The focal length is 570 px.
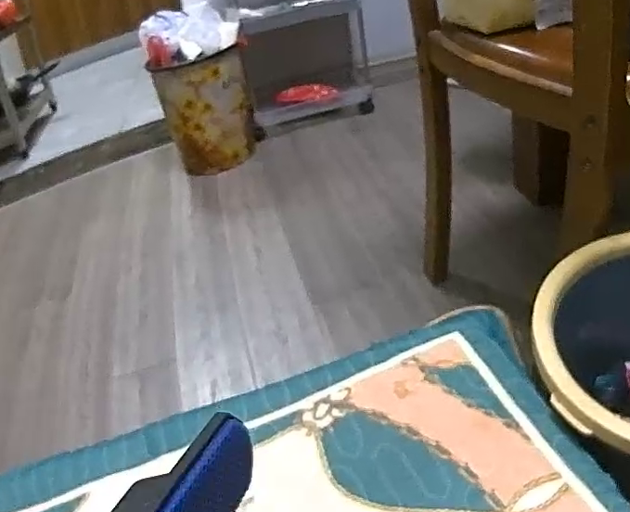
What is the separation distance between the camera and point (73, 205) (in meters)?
1.471

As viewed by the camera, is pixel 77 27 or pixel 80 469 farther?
pixel 77 27

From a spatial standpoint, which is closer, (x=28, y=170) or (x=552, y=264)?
(x=552, y=264)

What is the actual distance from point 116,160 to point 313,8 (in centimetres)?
74.3

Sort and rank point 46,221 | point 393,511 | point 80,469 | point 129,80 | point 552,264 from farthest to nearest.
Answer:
point 129,80 > point 46,221 > point 552,264 > point 80,469 > point 393,511

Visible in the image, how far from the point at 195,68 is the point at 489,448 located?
3.668 ft

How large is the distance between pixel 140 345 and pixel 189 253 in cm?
25.1

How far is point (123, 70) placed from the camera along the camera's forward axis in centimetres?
269.0

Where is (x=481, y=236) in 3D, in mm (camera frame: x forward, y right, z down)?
(987, 295, -36)

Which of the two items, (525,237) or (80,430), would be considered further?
(525,237)

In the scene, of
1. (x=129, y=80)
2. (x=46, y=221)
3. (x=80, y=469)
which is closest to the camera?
(x=80, y=469)

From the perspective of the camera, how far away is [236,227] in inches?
46.62

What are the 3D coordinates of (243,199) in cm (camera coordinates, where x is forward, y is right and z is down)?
(127.4, -16.3, -12.3)

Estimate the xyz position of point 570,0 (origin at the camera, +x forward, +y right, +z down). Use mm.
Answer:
(553, 272, -295)

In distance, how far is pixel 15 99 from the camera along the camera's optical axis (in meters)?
2.109

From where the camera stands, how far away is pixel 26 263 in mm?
1274

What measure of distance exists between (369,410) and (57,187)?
1480 millimetres

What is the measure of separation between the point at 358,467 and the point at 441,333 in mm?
144

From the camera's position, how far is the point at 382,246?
3.345ft

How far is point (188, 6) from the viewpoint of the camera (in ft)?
4.396

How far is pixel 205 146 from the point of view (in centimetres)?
137.3

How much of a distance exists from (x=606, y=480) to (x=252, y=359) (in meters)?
0.605

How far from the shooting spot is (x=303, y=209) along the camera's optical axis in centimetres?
118.3
